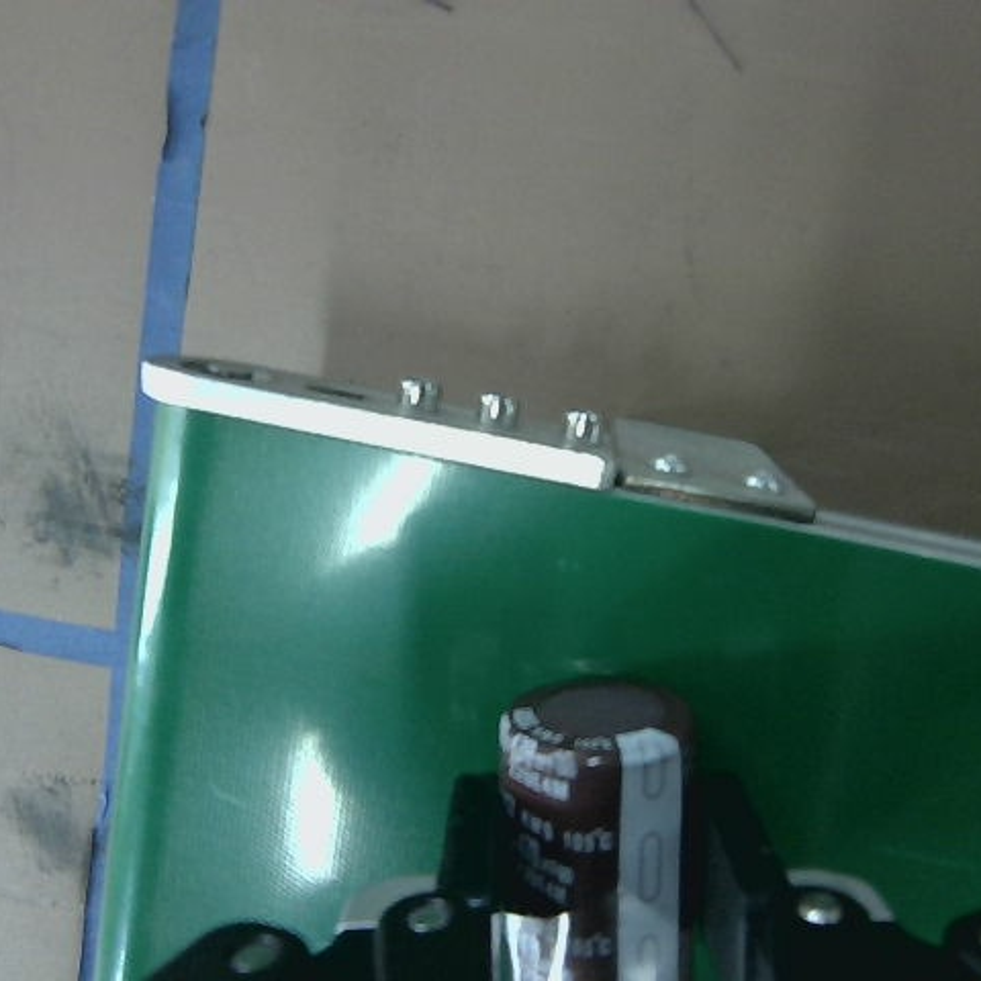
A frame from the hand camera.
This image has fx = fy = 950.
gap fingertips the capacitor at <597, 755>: 3.0 centimetres
